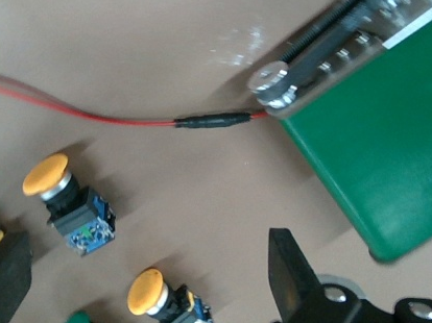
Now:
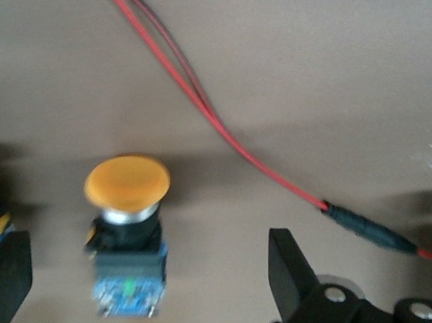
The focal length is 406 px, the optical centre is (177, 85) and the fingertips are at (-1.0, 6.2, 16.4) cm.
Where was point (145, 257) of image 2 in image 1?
[80, 209]
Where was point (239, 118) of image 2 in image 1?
[88, 102]
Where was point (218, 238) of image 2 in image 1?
[132, 177]
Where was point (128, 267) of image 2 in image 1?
[74, 219]
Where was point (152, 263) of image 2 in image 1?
[85, 210]
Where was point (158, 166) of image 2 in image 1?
[59, 154]
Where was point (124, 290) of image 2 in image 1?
[84, 234]
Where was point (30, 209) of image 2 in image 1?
[17, 220]
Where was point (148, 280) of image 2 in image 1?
[93, 221]
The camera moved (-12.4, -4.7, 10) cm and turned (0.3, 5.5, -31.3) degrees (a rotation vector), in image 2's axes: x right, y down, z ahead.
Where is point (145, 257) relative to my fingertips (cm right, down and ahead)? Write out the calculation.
In image 1: (80, 209)
Lens distortion: small
With the camera's turn undone = (80, 209) rotated by (-0.3, -5.5, 31.3) degrees = (-14, 134)
Shift in x = -14 - 145 = -159 px
Pixels from centre = -14 - 177 = -191 px
Depth = (focal length × move right - pixels from centre × move ahead) / shift = (406 × (-12.4) - (-191) × 10) / (-159) = (-5034.4 - (-1910)) / (-159) = -3124.4 / (-159) = 19.7 cm
Right of the camera = (x - centre x) × depth / focal length = (145 - 177) × 19.7 / 406 = -1.6 cm
Down from the camera = (y - centre y) × depth / focal length = (257 - 85) × 19.7 / 406 = 8.3 cm
From the fingertips = (right, down, depth) - fingertips = (-1.6, 8.3, 19.7) - (-1.0, 6.2, 16.4) = (-0.6, 2.1, 3.3) cm
Between the fingers? no
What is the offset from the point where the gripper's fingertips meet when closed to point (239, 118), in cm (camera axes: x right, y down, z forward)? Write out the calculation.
In image 1: (88, 102)
Lens distortion: small
With the camera's turn undone = (88, 102) rotated by (-0.3, -5.5, 31.3) degrees = (52, 44)
Shift in x = 52 - 239 = -187 px
Pixels from centre = 52 - 177 = -125 px
Depth = (focal length × move right - pixels from centre × move ahead) / shift = (406 × (-12.4) - (-125) × 10) / (-187) = (-5034.4 - (-1250)) / (-187) = -3784.4 / (-187) = 20.2 cm
Right of the camera = (x - centre x) × depth / focal length = (239 - 177) × 20.2 / 406 = 3.1 cm
Down from the camera = (y - centre y) × depth / focal length = (118 - 85) × 20.2 / 406 = 1.6 cm
From the fingertips = (right, down, depth) - fingertips = (3.1, 1.6, 20.2) - (-1.0, 6.2, 16.4) = (4.1, -4.6, 3.8) cm
Between the fingers? no
